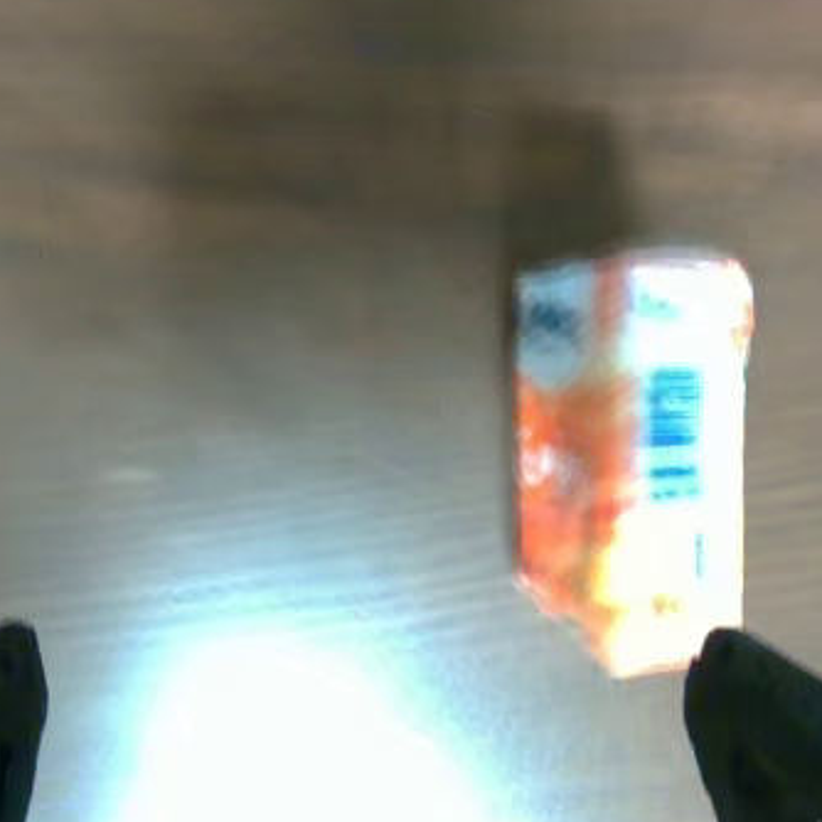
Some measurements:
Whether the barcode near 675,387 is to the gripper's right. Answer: yes
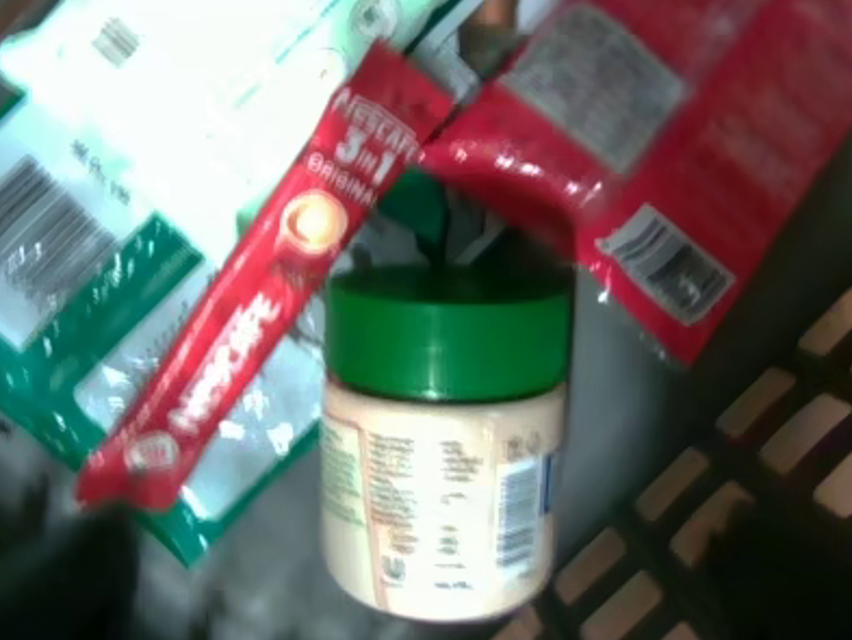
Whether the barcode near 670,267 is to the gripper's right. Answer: yes
